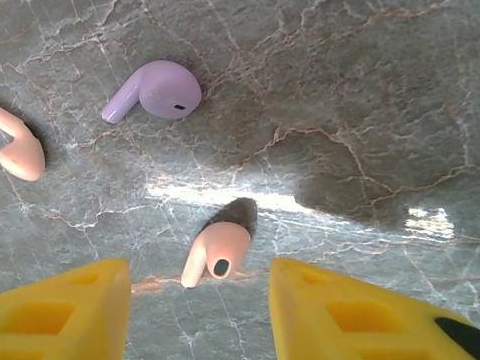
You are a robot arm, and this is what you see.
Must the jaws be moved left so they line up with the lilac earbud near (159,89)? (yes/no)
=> yes
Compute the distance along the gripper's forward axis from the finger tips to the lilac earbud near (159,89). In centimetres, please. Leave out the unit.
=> 2.6
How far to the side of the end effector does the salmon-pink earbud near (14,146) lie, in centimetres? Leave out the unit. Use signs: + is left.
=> 6.1
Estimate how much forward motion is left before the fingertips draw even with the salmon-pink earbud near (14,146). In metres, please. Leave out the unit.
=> 0.045
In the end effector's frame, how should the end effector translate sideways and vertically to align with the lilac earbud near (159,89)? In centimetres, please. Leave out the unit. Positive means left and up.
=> 1.0, 3.7
